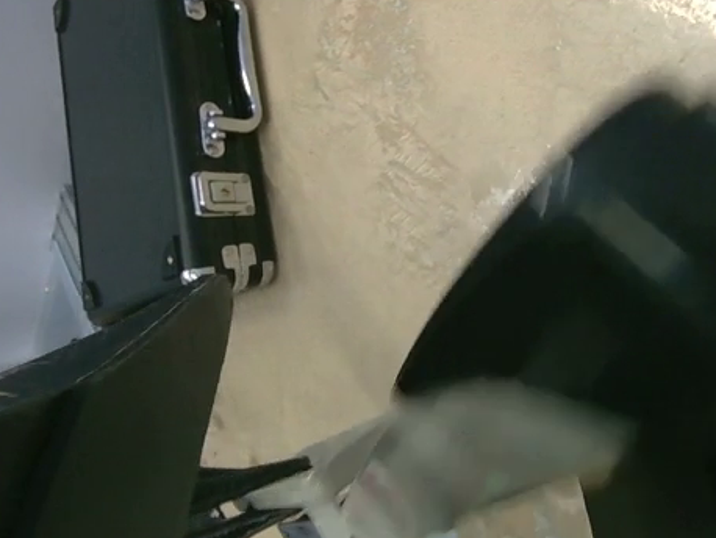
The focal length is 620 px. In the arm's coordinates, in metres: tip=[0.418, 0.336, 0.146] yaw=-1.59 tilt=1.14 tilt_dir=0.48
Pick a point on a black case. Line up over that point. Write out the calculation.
Black case: pixel (135, 93)
Spot straight below the gripper: (625, 268)
Error right in the picture ≈ -0.313 m
Error up in the picture ≈ 0.113 m
Picture right, in the arm's axes = (cos(yaw), sin(yaw)) = (cos(-1.59), sin(-1.59)) = (-0.019, -1.000)
Picture up, in the arm's axes = (-sin(yaw), cos(yaw)) = (1.000, -0.019)
Move = error right × picture right + error up × picture up = -0.313 × (-0.019, -1.000) + 0.113 × (1.000, -0.019) = (0.119, 0.311) m
New position = tip + move = (0.418, 0.336) + (0.119, 0.311) = (0.537, 0.647) m
Distance to move = √(0.119² + 0.311²) = 0.333 m
Already lined up (within 0.02 m)? 0.333 ≥ 0.02, so no
